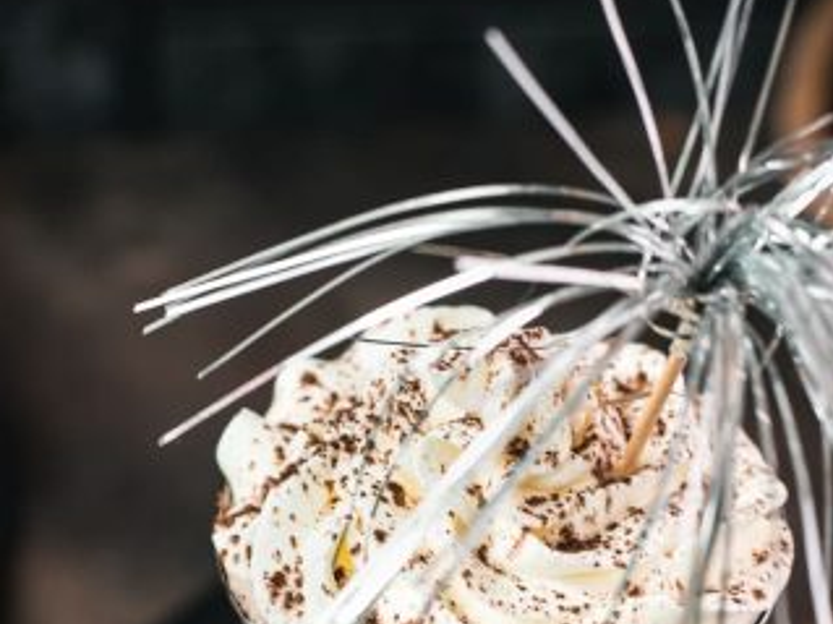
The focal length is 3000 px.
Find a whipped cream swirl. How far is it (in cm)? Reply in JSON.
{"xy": [534, 549], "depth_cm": 41.8}
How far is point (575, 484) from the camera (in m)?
0.429
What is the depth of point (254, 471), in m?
0.440
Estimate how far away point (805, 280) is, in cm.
37.8
